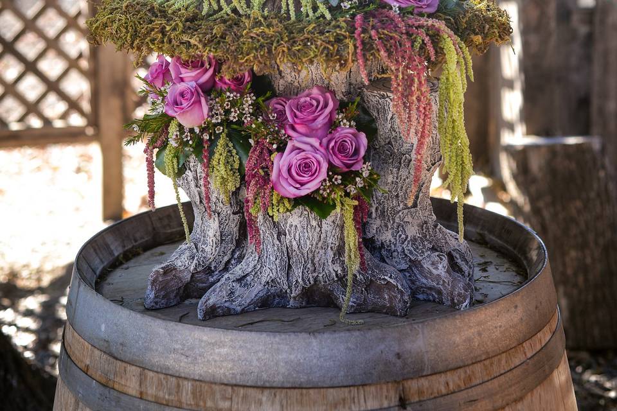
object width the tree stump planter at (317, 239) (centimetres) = 38
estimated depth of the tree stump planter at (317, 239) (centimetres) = 141
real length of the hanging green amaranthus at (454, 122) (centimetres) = 25
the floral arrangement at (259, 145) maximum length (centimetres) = 32
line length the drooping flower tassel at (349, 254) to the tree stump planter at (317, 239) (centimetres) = 6
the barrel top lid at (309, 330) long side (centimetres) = 58
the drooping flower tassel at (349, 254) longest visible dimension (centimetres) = 16
